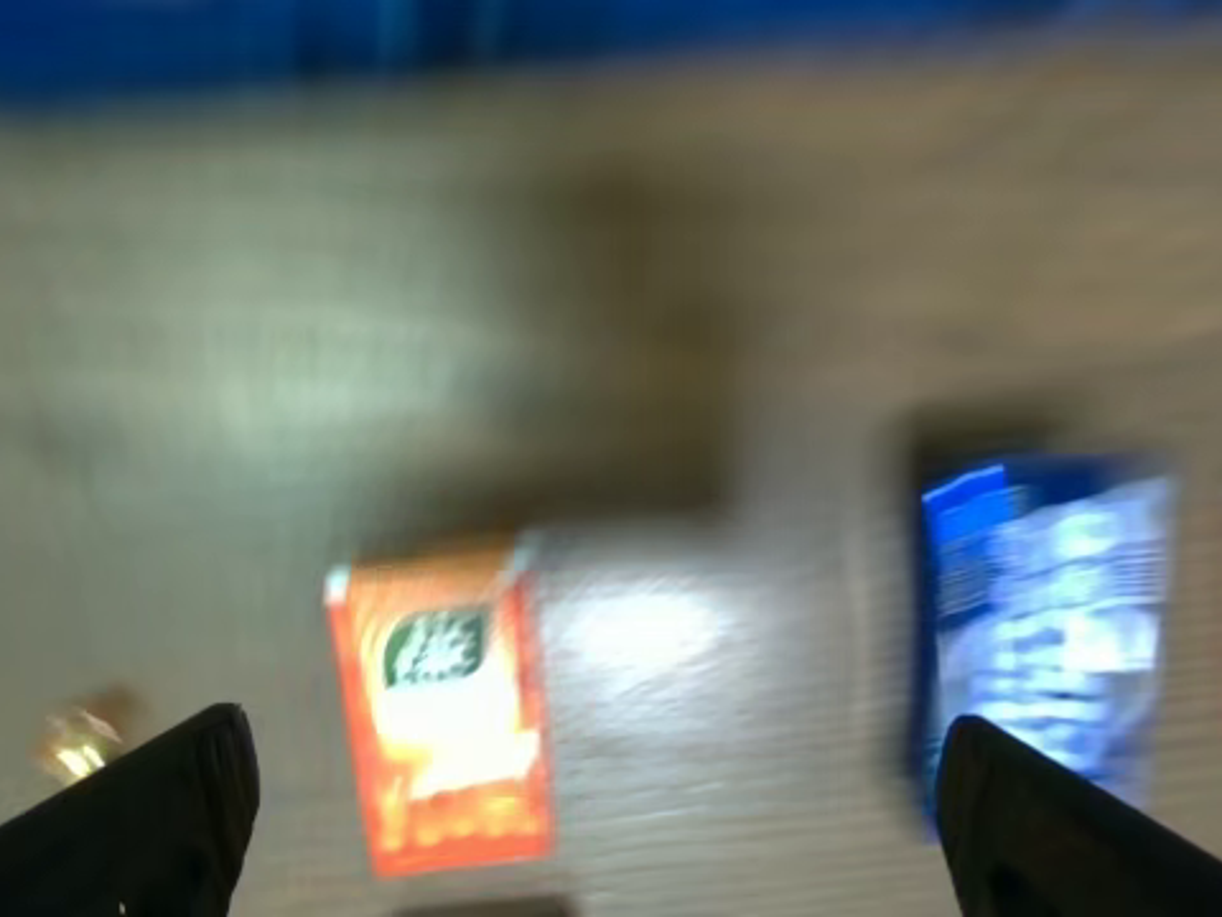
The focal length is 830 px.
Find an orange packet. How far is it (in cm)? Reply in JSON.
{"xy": [441, 701], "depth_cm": 17.0}
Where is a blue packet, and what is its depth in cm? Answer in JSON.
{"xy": [1045, 635], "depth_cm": 15.5}
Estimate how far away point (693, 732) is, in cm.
18.0
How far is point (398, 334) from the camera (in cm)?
16.0
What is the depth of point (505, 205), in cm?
15.8
